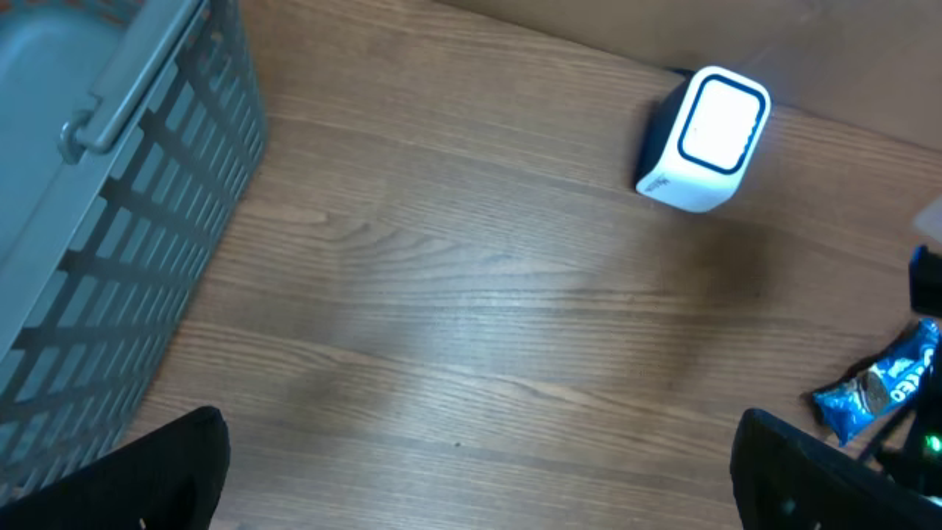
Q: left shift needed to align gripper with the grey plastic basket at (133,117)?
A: yes
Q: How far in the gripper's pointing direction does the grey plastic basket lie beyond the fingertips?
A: about 12.7 centimeters
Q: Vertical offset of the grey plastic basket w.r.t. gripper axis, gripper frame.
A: 4.2 centimeters up
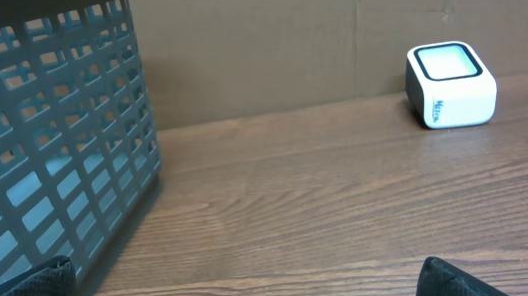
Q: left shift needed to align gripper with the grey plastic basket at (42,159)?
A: yes
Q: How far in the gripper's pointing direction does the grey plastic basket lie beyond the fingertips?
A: about 14.1 centimeters
